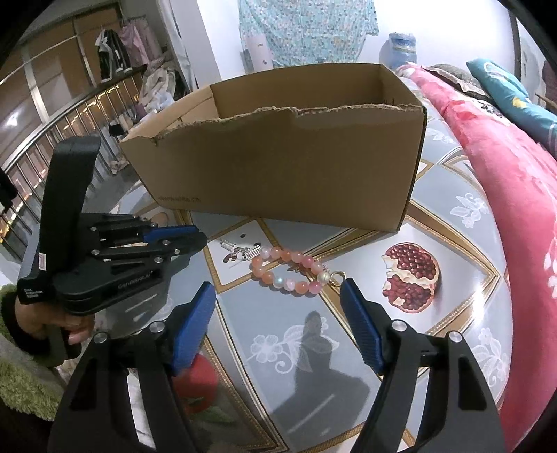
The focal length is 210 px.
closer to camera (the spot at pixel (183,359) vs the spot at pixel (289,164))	the spot at pixel (183,359)
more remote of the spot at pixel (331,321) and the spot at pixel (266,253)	the spot at pixel (266,253)
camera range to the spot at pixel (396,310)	128 mm
